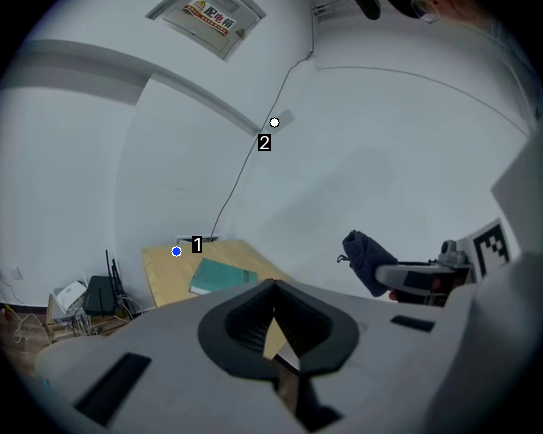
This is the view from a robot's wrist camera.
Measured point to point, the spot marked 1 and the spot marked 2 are 92.2 centimeters apart.
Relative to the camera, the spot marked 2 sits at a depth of 74.5 centimeters.
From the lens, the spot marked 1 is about 52.7 centimeters away.
